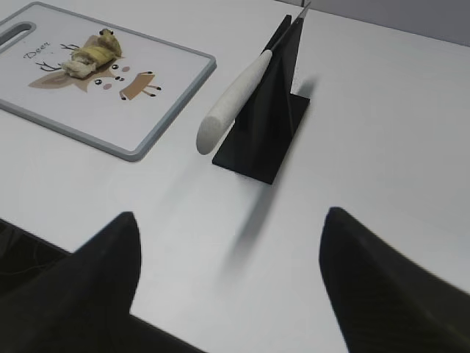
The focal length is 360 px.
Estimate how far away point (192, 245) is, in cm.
38.1
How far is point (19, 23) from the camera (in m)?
0.599
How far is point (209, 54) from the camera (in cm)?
57.3
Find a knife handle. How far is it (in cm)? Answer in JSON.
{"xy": [231, 110], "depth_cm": 29.2}
